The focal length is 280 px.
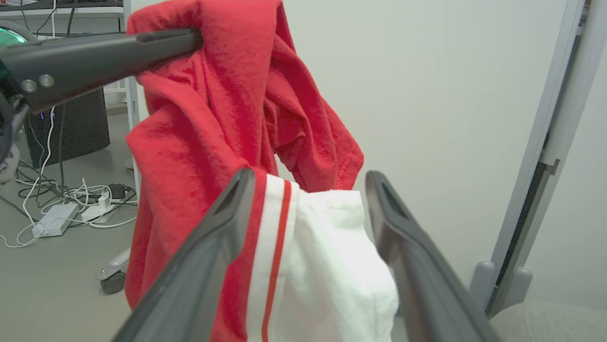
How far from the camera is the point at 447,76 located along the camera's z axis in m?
0.562

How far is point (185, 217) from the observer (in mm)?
116

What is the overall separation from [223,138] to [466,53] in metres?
0.590

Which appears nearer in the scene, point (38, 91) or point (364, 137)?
point (38, 91)

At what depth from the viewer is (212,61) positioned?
13.5 centimetres

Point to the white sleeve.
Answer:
(326, 269)

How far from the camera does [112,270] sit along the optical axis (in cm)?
80.6

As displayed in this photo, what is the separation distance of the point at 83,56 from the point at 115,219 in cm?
129.2

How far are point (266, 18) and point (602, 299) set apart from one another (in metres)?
0.934

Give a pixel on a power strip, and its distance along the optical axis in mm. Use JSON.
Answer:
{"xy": [56, 217], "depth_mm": 1121}

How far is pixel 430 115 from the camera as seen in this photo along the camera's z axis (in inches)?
23.42

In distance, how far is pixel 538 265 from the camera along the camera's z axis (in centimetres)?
62.7

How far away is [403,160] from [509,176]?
22.5cm

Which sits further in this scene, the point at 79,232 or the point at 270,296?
the point at 79,232

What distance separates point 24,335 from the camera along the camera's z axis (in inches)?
26.01

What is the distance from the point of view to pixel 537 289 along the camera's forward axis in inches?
25.40

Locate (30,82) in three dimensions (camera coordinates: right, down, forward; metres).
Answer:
(-0.099, -0.032, 0.100)

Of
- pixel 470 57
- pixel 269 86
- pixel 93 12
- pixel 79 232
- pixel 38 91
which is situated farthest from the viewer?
pixel 79 232

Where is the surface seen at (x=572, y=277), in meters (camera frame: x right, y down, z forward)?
(0.621, 0.246, 0.611)
